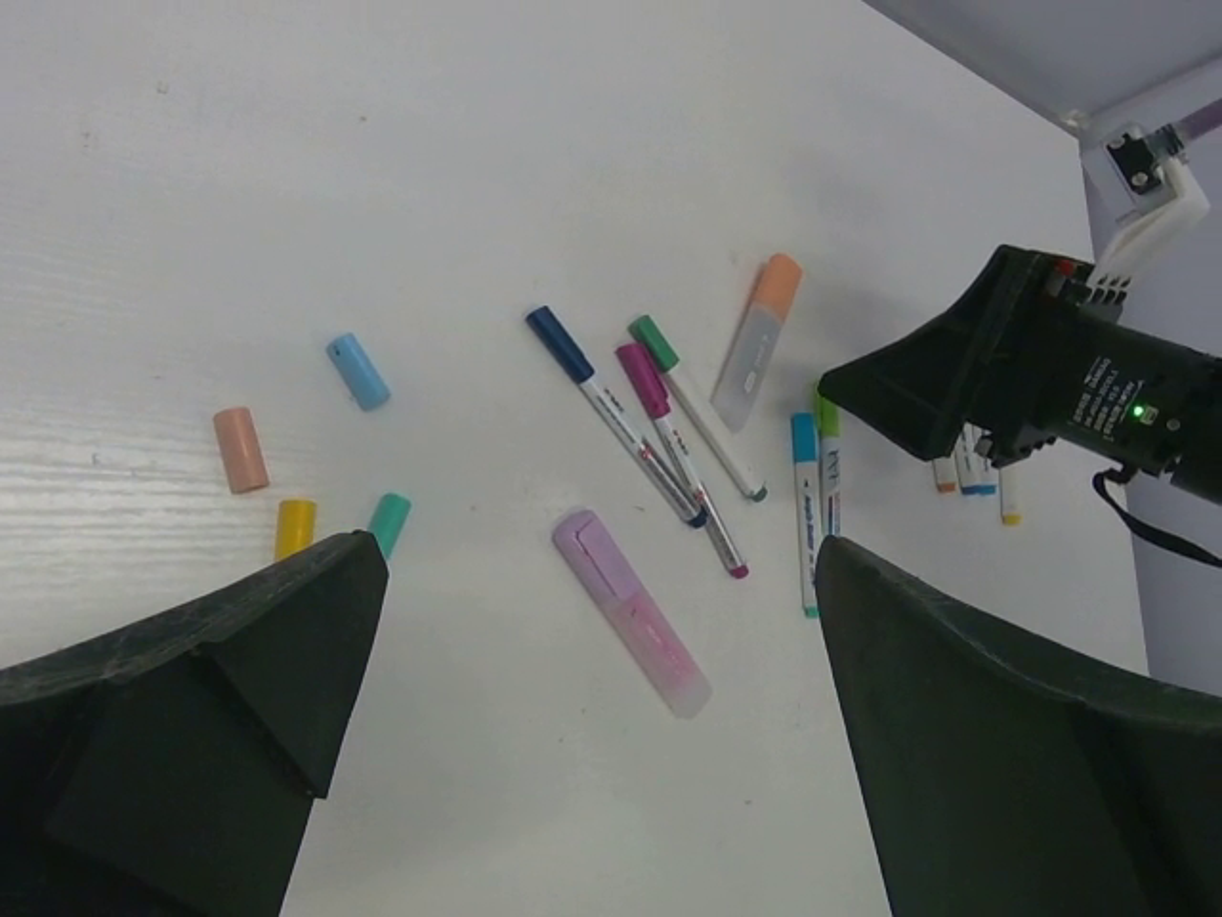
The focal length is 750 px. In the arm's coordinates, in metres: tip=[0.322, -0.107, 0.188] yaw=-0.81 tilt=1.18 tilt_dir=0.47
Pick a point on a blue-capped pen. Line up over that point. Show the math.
Blue-capped pen: pixel (541, 319)
Going straight down, the gripper lands at: (348, 578)
Error right in the picture ≈ 0.075 m
Error up in the picture ≈ 0.123 m
Picture right, in the arm's axes = (cos(yaw), sin(yaw)) = (cos(-0.81), sin(-0.81)) = (0.689, -0.724)
Picture up, in the arm's axes = (-sin(yaw), cos(yaw)) = (0.724, 0.689)
Move = error right × picture right + error up × picture up = 0.075 × (0.689, -0.724) + 0.123 × (0.724, 0.689) = (0.141, 0.030) m
Target = tip + move = (0.322, -0.107) + (0.141, 0.030) = (0.463, -0.077) m
Length of the move = √(0.141² + 0.030²) = 0.144 m
Lined up to begin with (within 0.02 m)? 0.144 ≥ 0.02, so no
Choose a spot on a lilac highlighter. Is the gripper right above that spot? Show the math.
Lilac highlighter: pixel (583, 539)
Going straight down, the gripper lands at: (348, 578)
Error right in the picture ≈ 0.099 m
Error up in the picture ≈ 0.021 m
Picture right, in the arm's axes = (cos(yaw), sin(yaw)) = (cos(-0.81), sin(-0.81)) = (0.689, -0.724)
Picture up, in the arm's axes = (-sin(yaw), cos(yaw)) = (0.724, 0.689)
Move = error right × picture right + error up × picture up = 0.099 × (0.689, -0.724) + 0.021 × (0.724, 0.689) = (0.083, -0.057) m
Target = tip + move = (0.322, -0.107) + (0.083, -0.057) = (0.405, -0.164) m
Length of the move = √(0.083² + (-0.057)²) = 0.101 m
Lined up (within 0.02 m)? 0.101 ≥ 0.02, so no
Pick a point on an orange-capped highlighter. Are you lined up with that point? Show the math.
Orange-capped highlighter: pixel (757, 335)
Going straight down, the gripper lands at: (348, 578)
Error right in the picture ≈ 0.212 m
Error up in the picture ≈ 0.146 m
Picture right, in the arm's axes = (cos(yaw), sin(yaw)) = (cos(-0.81), sin(-0.81)) = (0.689, -0.724)
Picture up, in the arm's axes = (-sin(yaw), cos(yaw)) = (0.724, 0.689)
Move = error right × picture right + error up × picture up = 0.212 × (0.689, -0.724) + 0.146 × (0.724, 0.689) = (0.252, -0.053) m
Target = tip + move = (0.322, -0.107) + (0.252, -0.053) = (0.574, -0.160) m
Length of the move = √(0.252² + (-0.053)²) = 0.258 m
Lined up (within 0.02 m)? 0.258 ≥ 0.02, so no
